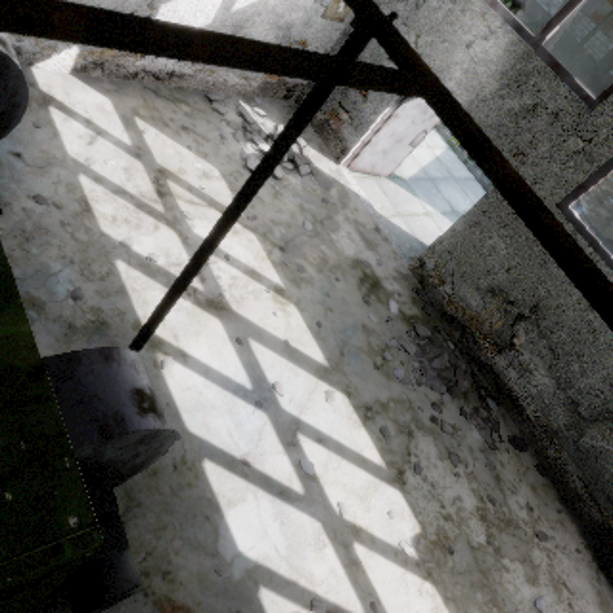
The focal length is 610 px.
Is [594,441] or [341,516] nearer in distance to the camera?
[341,516]

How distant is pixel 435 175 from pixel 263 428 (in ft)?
28.9

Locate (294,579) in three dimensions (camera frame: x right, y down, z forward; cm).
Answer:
(-16, 266, 639)

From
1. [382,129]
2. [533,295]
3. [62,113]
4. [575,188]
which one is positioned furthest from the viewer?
[382,129]

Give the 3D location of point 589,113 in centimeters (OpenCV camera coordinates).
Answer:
(382, -267, 847)

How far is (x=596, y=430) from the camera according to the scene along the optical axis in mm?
9141

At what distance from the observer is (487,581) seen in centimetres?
785

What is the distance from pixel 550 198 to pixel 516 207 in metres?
6.52

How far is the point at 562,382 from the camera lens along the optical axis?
9353mm

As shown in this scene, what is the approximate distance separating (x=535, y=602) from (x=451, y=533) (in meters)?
1.31

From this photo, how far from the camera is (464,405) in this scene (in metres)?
9.55

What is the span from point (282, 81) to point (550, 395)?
23.6ft

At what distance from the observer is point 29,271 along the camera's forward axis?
6.52 m

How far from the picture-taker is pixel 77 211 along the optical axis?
736 cm

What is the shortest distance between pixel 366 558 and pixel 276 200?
5389 millimetres

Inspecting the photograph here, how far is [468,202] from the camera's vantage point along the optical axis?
556 inches

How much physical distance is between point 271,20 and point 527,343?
6.63 m

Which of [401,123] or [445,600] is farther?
[401,123]

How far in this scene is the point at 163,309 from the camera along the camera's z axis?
5454 mm

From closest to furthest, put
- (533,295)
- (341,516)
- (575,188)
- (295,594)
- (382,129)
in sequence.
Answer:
(295,594), (341,516), (575,188), (533,295), (382,129)

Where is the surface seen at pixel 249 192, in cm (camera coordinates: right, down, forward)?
(-43, -86, 445)

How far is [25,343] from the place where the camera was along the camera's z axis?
9.24 ft

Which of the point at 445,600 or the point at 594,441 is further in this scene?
the point at 594,441
